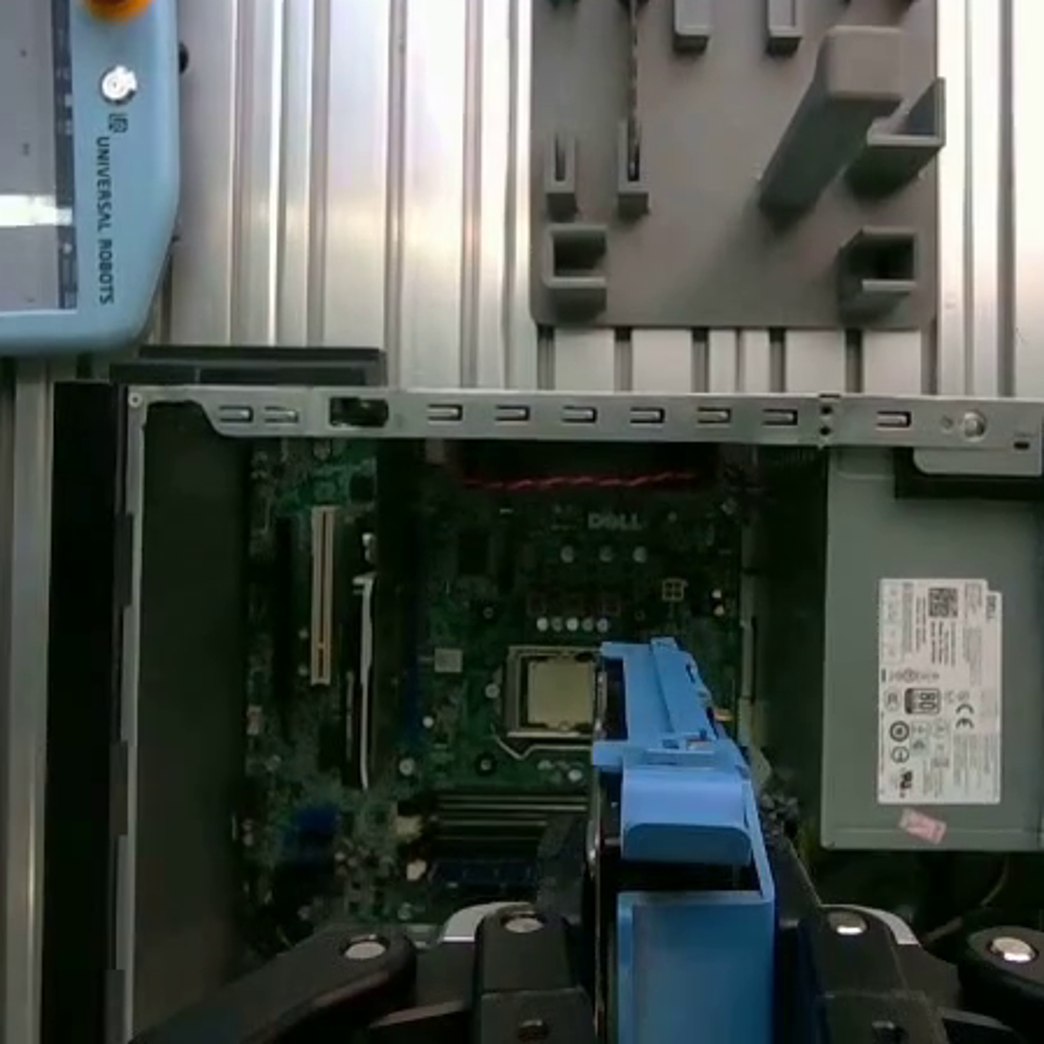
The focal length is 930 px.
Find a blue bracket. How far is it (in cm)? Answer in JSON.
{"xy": [696, 949], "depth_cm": 12.8}
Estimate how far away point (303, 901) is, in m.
0.445
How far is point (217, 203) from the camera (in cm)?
47.0
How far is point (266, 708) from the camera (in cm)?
45.3
